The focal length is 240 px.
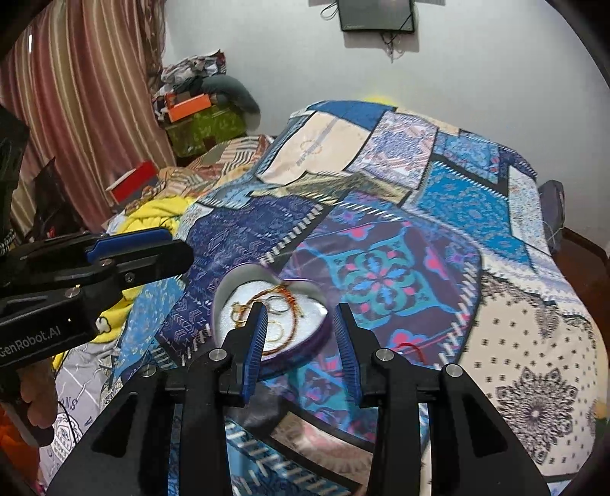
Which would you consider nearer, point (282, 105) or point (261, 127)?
point (282, 105)

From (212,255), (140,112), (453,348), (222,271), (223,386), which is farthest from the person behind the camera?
(140,112)

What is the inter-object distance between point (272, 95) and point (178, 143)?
0.761m

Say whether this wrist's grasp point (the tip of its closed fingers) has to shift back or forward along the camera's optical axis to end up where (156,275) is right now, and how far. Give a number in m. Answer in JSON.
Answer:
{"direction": "back", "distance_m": 0.029}

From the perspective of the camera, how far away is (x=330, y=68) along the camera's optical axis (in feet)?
3.536

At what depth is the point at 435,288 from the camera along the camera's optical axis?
197 millimetres

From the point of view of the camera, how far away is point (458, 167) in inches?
17.82

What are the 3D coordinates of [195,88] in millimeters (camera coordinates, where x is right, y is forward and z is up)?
(-663, 1159, 1074)

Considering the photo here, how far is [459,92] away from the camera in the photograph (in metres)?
0.808

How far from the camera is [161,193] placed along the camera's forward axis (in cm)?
79.8

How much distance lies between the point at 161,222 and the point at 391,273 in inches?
18.81

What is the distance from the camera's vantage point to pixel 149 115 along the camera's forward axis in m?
1.304

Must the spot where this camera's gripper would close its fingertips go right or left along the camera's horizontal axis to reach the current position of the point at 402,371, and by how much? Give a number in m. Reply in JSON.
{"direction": "right", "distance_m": 0.035}

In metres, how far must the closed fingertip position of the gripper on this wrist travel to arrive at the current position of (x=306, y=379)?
0.080

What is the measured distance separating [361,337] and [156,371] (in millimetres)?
80

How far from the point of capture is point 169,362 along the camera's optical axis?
189 millimetres

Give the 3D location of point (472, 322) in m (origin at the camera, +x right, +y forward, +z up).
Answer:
(0.166, 0.170, -0.066)

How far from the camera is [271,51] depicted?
1117 mm

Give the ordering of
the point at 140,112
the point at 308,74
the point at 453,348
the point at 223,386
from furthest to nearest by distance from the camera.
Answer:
1. the point at 140,112
2. the point at 308,74
3. the point at 453,348
4. the point at 223,386

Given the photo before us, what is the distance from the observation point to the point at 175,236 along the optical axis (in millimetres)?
402

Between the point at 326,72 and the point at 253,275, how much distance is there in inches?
56.51

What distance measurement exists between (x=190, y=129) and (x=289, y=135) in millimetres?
1149

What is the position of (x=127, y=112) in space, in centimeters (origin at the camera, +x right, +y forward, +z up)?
(-127.1, 118.5, 105.2)

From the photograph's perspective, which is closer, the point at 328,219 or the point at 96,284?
the point at 96,284

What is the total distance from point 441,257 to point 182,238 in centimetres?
39.3

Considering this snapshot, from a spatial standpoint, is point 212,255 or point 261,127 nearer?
point 212,255

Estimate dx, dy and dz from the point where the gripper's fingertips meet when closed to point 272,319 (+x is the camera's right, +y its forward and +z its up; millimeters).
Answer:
(-21, 57, -18)
